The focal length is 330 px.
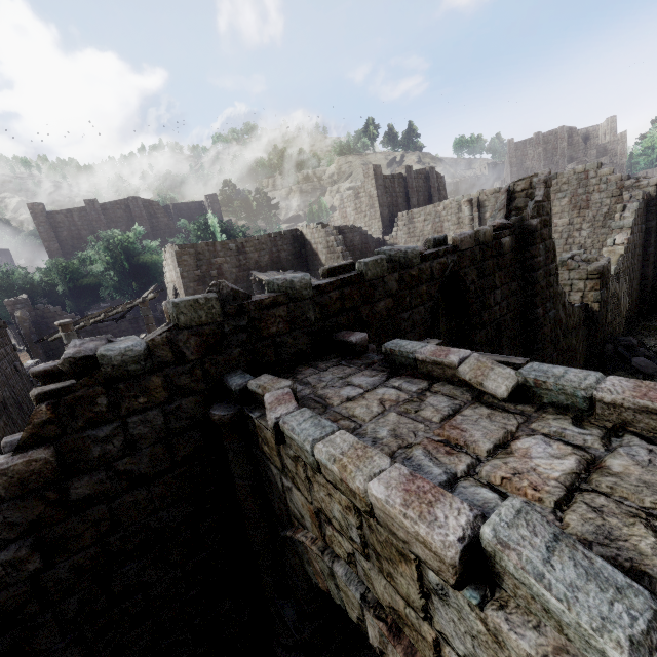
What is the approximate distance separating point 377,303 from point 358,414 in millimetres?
2982

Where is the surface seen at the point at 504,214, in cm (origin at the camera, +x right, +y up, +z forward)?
(536, 349, 1001)

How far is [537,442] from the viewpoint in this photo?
2318 mm

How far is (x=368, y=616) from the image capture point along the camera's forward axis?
2.38 meters

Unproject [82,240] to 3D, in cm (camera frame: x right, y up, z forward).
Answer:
(-2774, 990, 3706)

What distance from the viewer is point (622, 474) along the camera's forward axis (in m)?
1.93

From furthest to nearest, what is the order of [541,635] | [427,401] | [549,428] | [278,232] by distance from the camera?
1. [278,232]
2. [427,401]
3. [549,428]
4. [541,635]

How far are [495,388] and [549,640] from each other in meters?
1.85

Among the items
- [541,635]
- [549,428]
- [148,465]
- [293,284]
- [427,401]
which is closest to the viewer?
[541,635]

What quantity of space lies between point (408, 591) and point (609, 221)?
25.1 meters

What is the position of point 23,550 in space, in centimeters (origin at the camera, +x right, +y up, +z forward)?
(-293, -213, 315)

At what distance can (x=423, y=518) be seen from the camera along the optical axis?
157cm

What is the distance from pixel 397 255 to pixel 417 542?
5109 millimetres

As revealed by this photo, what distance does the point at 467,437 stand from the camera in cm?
251

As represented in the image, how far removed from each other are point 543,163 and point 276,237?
239ft

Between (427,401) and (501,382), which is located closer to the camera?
(501,382)

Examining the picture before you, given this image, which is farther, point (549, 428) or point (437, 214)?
point (437, 214)

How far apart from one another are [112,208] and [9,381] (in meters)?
31.4

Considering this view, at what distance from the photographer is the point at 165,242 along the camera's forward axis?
4119cm

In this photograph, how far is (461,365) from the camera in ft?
10.7

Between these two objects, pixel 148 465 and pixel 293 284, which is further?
pixel 293 284

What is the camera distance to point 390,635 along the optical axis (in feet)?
6.70

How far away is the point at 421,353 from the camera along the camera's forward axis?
3.70 m
